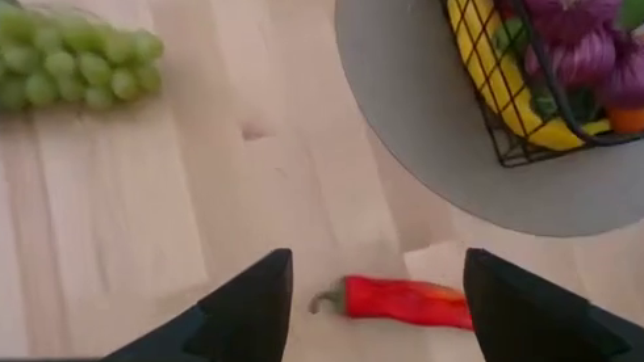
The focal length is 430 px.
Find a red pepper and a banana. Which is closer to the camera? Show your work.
Red pepper: at (419, 303), depth ~ 29.4 cm
Banana: at (548, 134), depth ~ 33.5 cm
Compare the depths: 29.4 < 33.5
Closer to the camera: red pepper
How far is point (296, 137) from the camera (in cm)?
33.4
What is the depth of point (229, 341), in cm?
6.1
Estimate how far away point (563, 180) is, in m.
0.363
